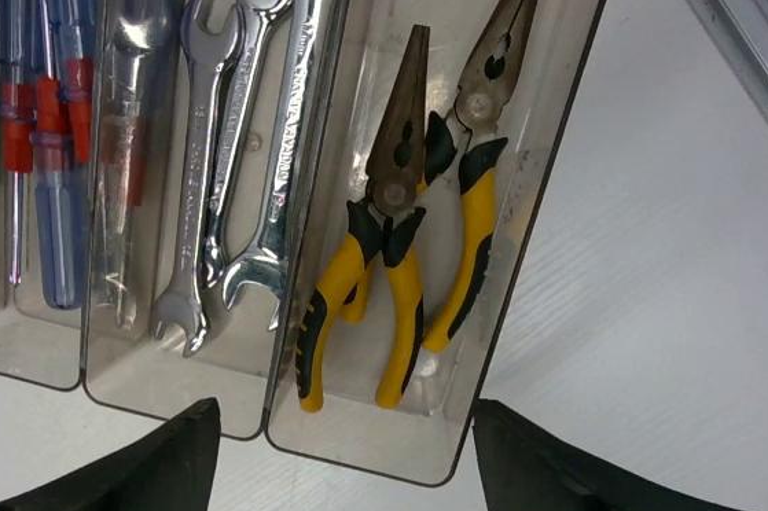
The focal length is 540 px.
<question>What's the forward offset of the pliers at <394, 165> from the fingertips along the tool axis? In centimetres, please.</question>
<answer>11.2cm</answer>
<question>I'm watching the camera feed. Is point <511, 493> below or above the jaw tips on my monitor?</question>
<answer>Below</answer>
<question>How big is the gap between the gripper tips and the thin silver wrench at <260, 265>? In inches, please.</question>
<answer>5.1in</answer>
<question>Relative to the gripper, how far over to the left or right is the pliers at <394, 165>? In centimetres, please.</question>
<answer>Right: 2.0cm</answer>
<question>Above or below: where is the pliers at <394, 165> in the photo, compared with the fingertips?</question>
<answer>Above</answer>
